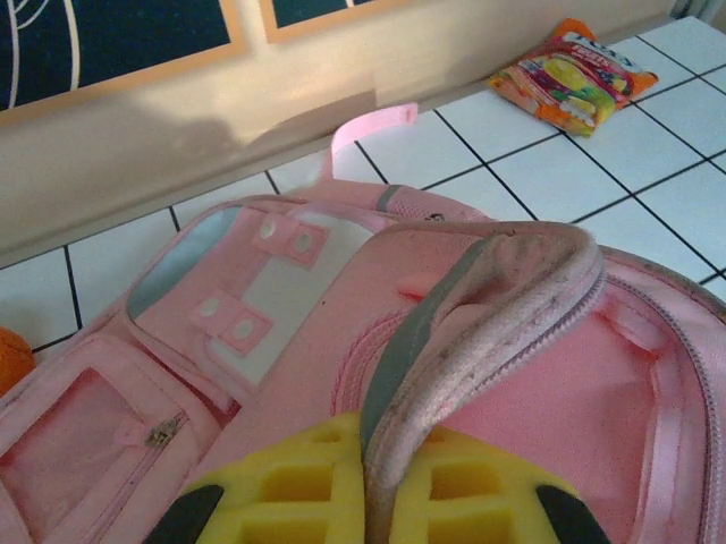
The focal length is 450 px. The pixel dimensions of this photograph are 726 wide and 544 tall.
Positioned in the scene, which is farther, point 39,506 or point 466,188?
point 466,188

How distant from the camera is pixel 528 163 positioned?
1.480 ft

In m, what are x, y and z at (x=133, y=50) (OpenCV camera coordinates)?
(-0.182, -0.179, 0.354)

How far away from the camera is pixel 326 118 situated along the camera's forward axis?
48.1 centimetres

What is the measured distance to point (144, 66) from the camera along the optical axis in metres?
0.366

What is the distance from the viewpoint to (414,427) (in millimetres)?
65

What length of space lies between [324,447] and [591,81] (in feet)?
1.711

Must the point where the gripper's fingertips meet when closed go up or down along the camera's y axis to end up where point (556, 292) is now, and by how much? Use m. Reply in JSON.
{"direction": "up", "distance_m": 0.031}

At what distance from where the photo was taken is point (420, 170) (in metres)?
0.451

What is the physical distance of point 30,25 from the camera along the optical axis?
0.316 metres

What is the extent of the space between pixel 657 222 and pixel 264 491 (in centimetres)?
45.3

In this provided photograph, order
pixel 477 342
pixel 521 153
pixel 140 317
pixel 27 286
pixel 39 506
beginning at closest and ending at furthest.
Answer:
pixel 477 342 < pixel 39 506 < pixel 140 317 < pixel 27 286 < pixel 521 153

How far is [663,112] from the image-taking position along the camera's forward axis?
19.15 inches

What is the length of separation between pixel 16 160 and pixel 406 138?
0.356m

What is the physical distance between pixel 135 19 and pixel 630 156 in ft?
1.532

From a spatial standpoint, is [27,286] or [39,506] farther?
[27,286]

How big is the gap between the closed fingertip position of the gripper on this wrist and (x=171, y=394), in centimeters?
24.3

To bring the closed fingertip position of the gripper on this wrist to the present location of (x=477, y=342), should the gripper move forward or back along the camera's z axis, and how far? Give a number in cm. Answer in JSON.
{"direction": "back", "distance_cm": 2.5}

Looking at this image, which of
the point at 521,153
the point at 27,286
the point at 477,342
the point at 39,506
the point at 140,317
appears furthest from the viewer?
the point at 521,153

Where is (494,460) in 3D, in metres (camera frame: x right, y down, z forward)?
(0.021, 0.030, 0.071)

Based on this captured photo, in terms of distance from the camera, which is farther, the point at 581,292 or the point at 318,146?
the point at 318,146

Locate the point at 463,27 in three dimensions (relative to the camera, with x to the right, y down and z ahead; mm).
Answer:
(110, -266, 479)

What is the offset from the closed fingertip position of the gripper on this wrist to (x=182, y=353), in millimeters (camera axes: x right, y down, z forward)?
(-128, 21, 222)

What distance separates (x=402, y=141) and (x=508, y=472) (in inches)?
17.40

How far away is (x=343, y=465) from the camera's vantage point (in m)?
0.070

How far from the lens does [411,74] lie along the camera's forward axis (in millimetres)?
491

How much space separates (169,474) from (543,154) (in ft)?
1.415
